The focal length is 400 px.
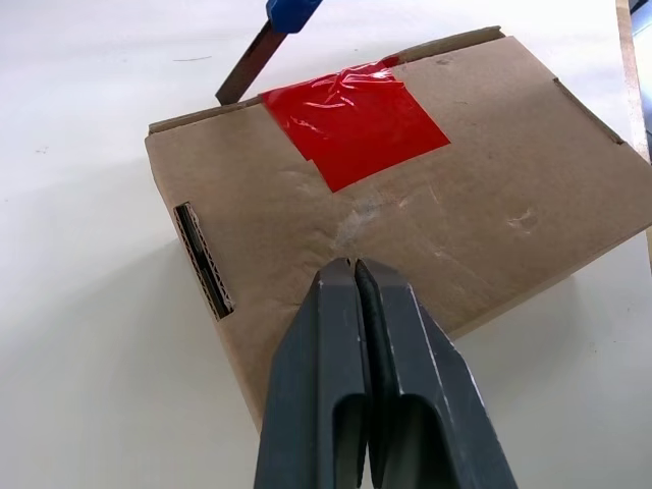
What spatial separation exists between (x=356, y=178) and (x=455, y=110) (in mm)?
49

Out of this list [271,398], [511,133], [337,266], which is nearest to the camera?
[271,398]

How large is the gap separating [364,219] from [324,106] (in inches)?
1.84

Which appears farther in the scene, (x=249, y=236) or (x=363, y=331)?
(x=249, y=236)

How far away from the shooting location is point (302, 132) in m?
0.129

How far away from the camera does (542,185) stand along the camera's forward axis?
12.6cm

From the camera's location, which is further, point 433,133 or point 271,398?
point 433,133

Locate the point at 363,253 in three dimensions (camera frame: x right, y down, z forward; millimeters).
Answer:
(10, 2, 110)

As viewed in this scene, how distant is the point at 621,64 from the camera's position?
24.7 cm

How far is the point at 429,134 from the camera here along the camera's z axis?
0.133 meters

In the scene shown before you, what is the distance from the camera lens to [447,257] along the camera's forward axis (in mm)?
111

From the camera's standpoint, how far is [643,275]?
0.170 m

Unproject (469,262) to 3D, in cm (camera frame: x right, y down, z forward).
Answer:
(3.9, 0.5, 11.0)

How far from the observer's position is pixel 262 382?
8.9cm

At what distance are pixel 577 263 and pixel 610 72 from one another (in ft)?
0.652

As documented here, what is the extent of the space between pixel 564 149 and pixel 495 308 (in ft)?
0.225

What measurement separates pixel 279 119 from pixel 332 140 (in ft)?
0.062

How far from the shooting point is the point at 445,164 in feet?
0.419

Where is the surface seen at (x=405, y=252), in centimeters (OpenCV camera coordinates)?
(2.2, 0.2, 11.1)

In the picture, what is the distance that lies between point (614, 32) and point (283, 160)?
274 millimetres

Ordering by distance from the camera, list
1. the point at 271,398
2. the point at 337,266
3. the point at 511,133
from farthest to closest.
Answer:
the point at 511,133
the point at 337,266
the point at 271,398

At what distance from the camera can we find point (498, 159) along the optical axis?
13.1cm

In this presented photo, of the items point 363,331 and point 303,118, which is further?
point 303,118
